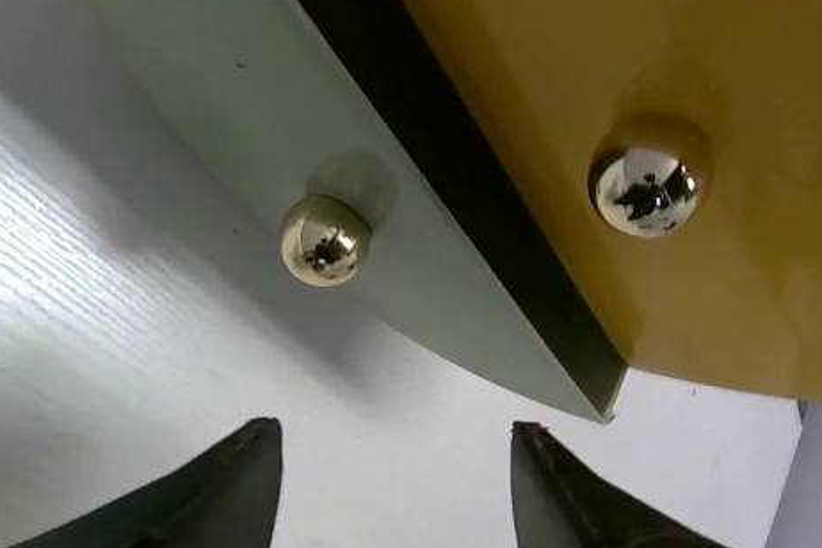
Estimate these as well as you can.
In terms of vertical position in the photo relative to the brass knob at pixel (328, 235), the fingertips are further down.
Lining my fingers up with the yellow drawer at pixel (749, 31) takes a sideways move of 0.05 meters right.
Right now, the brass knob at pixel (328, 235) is 0.05 meters from the gripper tips.
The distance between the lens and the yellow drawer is 0.10 meters.
